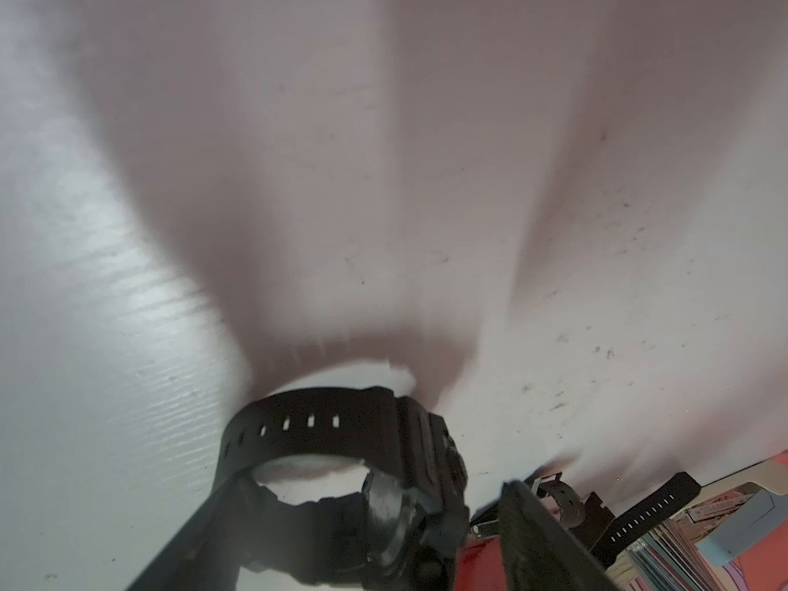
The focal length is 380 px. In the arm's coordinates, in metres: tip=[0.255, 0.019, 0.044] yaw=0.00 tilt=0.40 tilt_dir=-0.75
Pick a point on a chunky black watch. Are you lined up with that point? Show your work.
Chunky black watch: pixel (415, 482)
Where the gripper would land: (347, 426)
Gap right in the picture: about 0.016 m
Gap up in the picture: about -0.016 m
Picture right, in the arm's axes = (cos(yaw), sin(yaw)) = (cos(0.00), sin(0.00)) = (1.000, 0.000)
Picture up, in the arm's axes = (-sin(yaw), cos(yaw)) = (0.000, 1.000)
Move = gap right * picture right + gap up * picture up = 0.016 * (1.000, 0.000) + (-0.016) * (0.000, 1.000) = (0.016, -0.016) m
New position = tip + move = (0.255, 0.019) + (0.016, -0.016) = (0.271, 0.003) m
Distance to move = sqrt(0.016^2 + (-0.016)^2) = 0.023 m
Lined up (within 0.02 m)? 0.023 >= 0.02, so no
